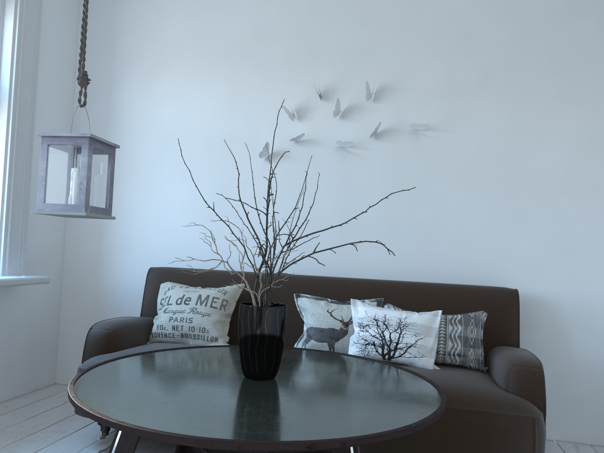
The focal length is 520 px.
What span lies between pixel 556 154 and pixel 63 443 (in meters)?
2.99

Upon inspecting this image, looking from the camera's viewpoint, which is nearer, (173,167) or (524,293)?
(524,293)

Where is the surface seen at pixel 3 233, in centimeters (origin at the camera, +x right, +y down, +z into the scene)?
(-169, -2, 296)

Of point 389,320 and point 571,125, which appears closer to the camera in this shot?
point 389,320

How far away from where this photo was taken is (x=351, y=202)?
317cm

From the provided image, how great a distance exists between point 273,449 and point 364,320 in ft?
4.53

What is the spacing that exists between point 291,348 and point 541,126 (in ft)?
6.18

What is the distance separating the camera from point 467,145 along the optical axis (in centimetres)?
305

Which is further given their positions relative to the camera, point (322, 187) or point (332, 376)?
point (322, 187)

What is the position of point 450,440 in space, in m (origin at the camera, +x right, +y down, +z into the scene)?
(0.59, 0.81, 2.06)

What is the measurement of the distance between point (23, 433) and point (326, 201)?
204cm

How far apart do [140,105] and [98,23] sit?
0.67 m

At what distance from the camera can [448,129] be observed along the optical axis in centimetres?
307

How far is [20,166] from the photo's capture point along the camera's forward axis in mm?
3057

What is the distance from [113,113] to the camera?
11.6 feet

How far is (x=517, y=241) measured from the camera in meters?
2.97

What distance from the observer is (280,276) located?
303 cm

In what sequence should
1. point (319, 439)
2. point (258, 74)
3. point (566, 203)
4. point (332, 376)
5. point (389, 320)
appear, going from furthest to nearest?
point (258, 74) > point (566, 203) > point (389, 320) > point (332, 376) > point (319, 439)

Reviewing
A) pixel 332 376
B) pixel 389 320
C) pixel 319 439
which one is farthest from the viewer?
pixel 389 320

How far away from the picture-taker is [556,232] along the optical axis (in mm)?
2929

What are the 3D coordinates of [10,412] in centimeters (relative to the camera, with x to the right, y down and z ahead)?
(-162, 98, 291)

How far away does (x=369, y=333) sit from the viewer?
8.37 feet

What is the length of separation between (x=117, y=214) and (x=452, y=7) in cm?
248
